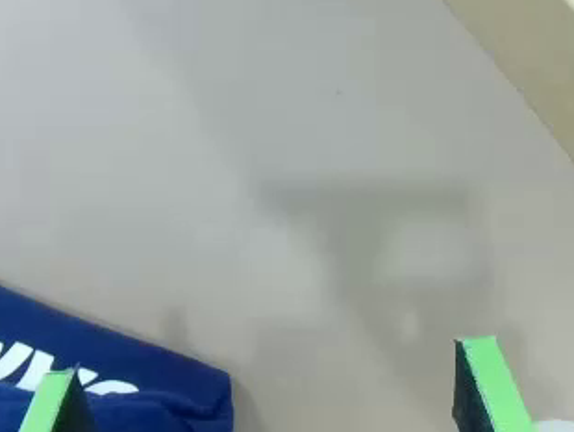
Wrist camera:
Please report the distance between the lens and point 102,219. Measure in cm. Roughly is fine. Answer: Around 26 centimeters
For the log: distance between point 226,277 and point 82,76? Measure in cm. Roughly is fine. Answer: Around 10 centimeters
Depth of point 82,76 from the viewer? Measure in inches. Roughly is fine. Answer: Around 10 inches
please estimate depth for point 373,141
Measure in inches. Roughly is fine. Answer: Around 10 inches
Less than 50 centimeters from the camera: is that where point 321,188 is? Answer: Yes
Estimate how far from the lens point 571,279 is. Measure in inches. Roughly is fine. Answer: Around 9 inches
